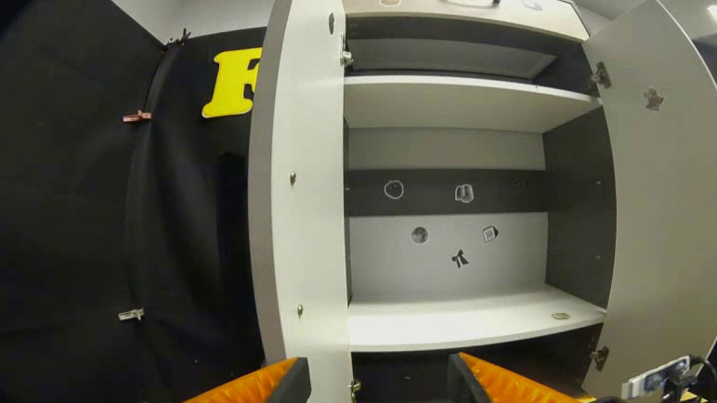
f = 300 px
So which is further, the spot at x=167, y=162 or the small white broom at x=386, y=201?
not in view
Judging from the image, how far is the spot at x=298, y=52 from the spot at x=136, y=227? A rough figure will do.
approximately 36 inches
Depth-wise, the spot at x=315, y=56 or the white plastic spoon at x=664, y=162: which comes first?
not found
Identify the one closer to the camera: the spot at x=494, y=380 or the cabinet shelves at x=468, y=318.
the spot at x=494, y=380
